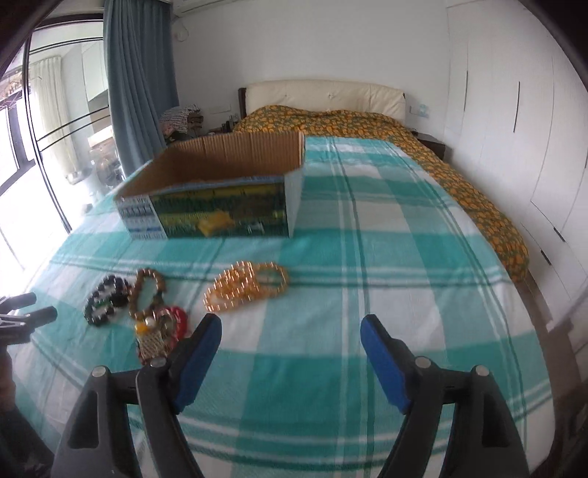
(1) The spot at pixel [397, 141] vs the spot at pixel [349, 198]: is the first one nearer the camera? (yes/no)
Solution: no
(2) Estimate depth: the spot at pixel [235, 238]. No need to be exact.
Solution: 297 millimeters from the camera.
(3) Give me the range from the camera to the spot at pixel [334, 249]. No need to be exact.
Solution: The depth is 270 millimeters.
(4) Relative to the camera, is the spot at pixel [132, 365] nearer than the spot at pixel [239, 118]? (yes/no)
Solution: yes
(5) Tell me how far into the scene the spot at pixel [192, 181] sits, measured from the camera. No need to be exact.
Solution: Approximately 445 millimeters.
